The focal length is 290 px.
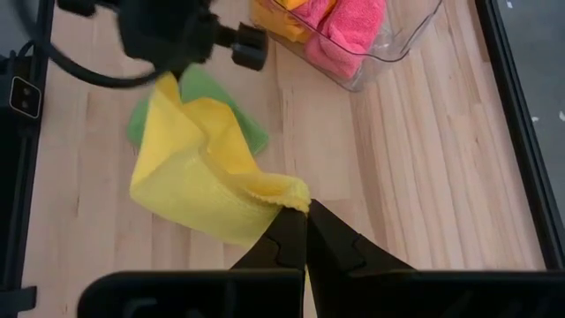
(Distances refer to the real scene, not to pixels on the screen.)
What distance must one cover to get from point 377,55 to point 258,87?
0.696ft

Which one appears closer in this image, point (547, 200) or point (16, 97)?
point (16, 97)

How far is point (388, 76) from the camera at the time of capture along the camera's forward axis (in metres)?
0.475

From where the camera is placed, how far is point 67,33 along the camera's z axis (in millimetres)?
423

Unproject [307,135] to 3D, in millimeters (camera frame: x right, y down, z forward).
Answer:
(42, -38, 433)

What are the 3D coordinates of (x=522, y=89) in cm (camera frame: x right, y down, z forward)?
(41.1, -12.1, 48.0)

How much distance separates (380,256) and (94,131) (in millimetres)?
437

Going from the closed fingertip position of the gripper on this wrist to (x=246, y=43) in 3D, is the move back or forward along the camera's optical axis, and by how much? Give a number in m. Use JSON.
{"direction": "forward", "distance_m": 0.157}

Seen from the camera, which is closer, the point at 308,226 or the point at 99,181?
the point at 308,226

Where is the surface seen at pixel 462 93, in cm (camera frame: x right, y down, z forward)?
(31.1, -11.5, 48.4)

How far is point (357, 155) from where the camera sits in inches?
17.14

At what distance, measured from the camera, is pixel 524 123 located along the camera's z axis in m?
0.467

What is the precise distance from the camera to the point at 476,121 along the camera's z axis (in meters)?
0.475

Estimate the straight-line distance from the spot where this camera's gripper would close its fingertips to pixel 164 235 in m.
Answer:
0.321

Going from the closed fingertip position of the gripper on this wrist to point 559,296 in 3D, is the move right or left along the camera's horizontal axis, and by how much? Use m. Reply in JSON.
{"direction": "right", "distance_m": 0.025}

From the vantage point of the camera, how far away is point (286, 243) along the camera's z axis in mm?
70

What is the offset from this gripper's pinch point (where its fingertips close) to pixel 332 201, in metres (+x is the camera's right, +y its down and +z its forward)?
(0.066, 0.040, 0.305)

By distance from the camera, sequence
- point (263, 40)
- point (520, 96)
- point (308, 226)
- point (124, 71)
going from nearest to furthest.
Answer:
point (308, 226) < point (263, 40) < point (124, 71) < point (520, 96)

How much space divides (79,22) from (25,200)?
0.268m

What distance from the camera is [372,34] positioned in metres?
0.442

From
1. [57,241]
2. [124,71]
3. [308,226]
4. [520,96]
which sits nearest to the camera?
[308,226]

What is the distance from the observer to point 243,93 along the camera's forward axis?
43.7 centimetres

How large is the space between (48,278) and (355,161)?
430 mm

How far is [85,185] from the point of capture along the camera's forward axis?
0.377 m

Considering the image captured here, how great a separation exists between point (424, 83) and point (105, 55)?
50.6 centimetres

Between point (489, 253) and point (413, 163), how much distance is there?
0.567 feet

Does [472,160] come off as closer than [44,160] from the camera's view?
No
